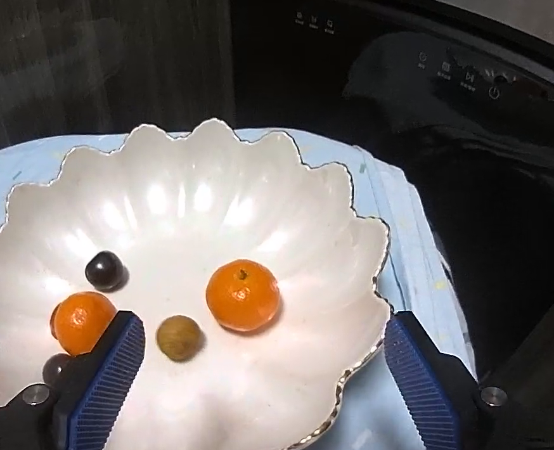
Tell me the distance from the viewpoint to the brownish fruit at pixel <179, 336>.
[a] 212 cm [b] 22 cm [c] 46 cm [d] 99 cm
b
Estimate depth: the bowl at pixel <194, 203>.
[a] 55 cm [b] 32 cm [c] 18 cm [d] 96 cm
b
Can you tell me whether the surface at <270, 372> or the surface at <187, 281> is closer to the camera?
[a] the surface at <270, 372> [b] the surface at <187, 281>
a
How far away from the viewer does the surface at <108, 82> sit?
[a] 110 cm [b] 220 cm [c] 55 cm [d] 28 cm
c
please estimate depth for the surface at <515, 307>
[a] 73 cm [b] 143 cm [c] 37 cm
c
